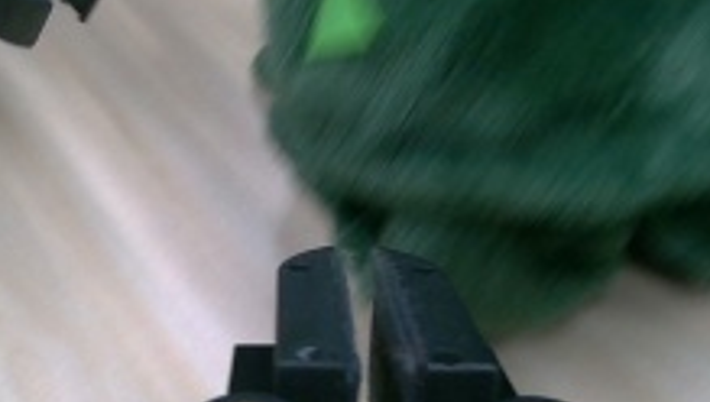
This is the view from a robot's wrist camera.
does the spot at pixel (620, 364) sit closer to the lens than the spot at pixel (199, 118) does Yes.
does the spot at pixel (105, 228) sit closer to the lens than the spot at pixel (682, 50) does No.
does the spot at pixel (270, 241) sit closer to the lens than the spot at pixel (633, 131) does No.
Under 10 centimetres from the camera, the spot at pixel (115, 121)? No.
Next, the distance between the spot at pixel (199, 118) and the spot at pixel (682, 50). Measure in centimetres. Around 14.2 centimetres.
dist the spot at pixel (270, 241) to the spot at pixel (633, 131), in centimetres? Around 9.6 centimetres.
